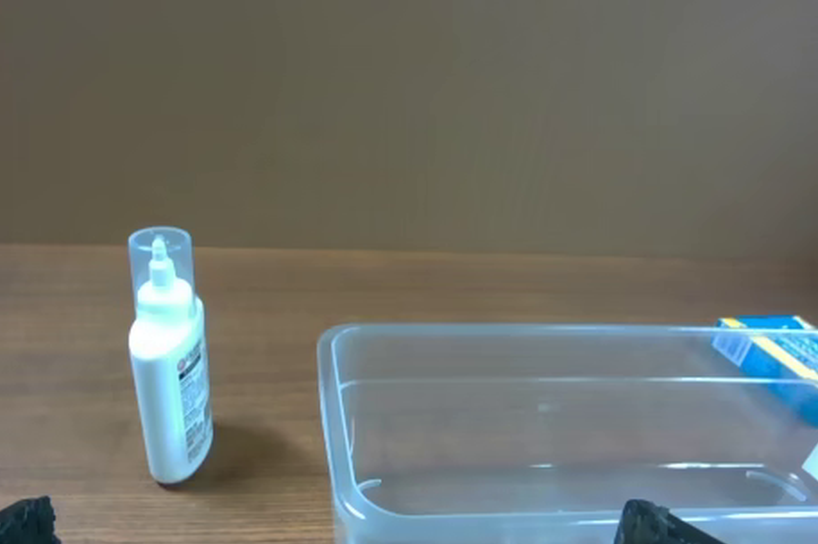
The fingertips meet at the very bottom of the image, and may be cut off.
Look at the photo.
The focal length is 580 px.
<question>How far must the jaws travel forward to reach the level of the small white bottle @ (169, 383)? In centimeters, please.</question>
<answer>Looks like 18cm.</answer>
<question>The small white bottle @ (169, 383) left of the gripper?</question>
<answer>yes</answer>
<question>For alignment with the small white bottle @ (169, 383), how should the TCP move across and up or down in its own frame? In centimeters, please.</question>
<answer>It's 9cm to the left and 8cm down in the gripper's frame.</answer>
